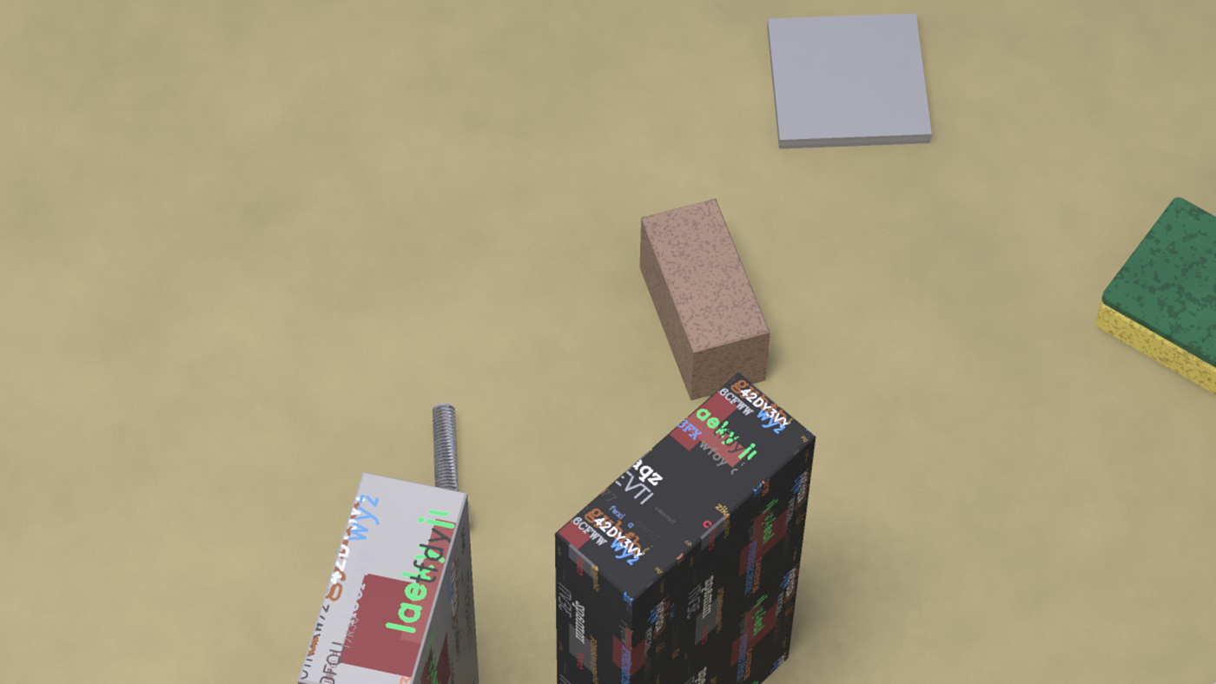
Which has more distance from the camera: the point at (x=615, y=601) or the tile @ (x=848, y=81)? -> The tile @ (x=848, y=81).
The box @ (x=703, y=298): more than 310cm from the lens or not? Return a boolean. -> False
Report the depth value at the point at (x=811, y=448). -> 115cm.
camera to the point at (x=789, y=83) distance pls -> 144cm.
